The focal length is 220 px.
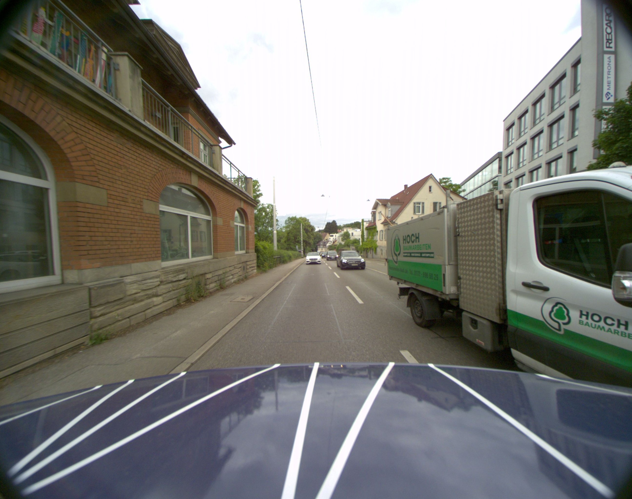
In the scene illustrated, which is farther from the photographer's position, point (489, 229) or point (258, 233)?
point (258, 233)

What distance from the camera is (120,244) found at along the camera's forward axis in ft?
14.2

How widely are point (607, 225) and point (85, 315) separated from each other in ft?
22.2

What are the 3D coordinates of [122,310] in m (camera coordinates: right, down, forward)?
(-3.74, 1.13, 4.25)

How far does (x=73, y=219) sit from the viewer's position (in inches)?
138

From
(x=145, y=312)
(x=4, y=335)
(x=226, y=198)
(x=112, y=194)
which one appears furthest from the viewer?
(x=226, y=198)

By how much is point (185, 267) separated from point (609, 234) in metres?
8.33

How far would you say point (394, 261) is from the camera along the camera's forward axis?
203 inches

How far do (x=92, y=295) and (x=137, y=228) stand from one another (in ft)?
5.40

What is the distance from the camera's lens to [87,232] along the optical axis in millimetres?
3720

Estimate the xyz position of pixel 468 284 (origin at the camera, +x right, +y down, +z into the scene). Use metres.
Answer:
(1.94, 0.41, 2.84)

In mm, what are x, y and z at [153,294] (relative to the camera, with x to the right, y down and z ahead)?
(-3782, 991, 5127)

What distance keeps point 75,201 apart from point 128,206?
1.00m

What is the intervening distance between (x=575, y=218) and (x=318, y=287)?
8.39 metres

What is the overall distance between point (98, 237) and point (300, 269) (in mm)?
16058

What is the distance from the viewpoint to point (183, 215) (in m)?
6.76

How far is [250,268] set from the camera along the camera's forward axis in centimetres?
1246

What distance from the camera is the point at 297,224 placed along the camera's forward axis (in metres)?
75.1

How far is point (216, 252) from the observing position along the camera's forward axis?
8.50 m

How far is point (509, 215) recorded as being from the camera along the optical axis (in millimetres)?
2561

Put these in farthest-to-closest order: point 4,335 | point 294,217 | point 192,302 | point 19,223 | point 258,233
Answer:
point 294,217
point 258,233
point 192,302
point 19,223
point 4,335

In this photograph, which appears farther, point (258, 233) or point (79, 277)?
point (258, 233)
